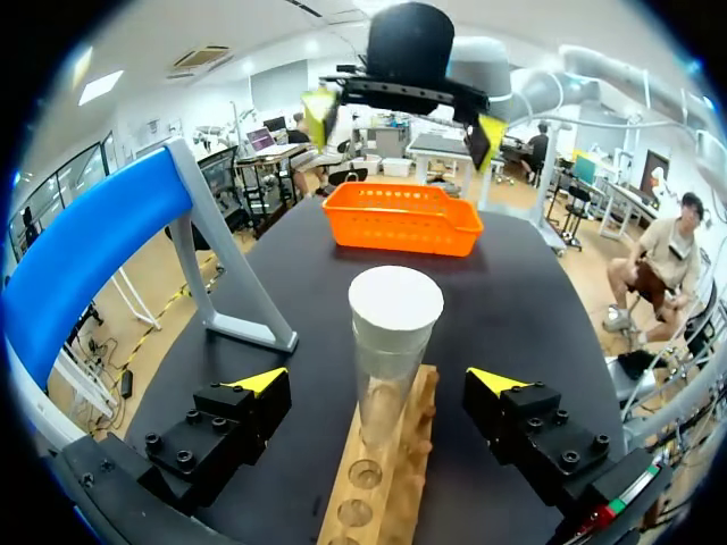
| the point at (292, 228) depth estimate | 536mm |
| greater camera distance (the wooden rack at (382, 487), the point at (503, 363)) | the point at (503, 363) |
| the wooden rack at (382, 487) distance from the point at (570, 214) | 2732mm |
| the point at (287, 108) camera range | 4205mm |
| nearer the camera, the point at (570, 214) or the point at (234, 312) | the point at (234, 312) |
| direct distance the point at (287, 108)–the point at (292, 228) | 5672mm |
| camera-to-point at (214, 239) distance | 186mm |
